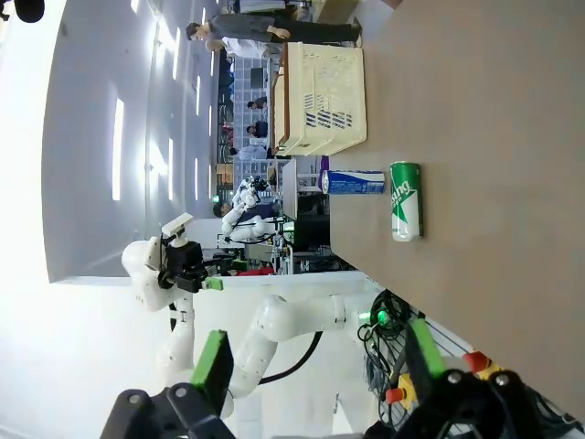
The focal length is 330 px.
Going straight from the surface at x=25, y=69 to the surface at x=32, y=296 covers 5.4 feet.
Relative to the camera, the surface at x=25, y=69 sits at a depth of 5.6 feet.
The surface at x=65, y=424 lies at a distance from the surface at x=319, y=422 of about 4.8 feet.
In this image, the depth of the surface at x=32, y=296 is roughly 4.9 feet.
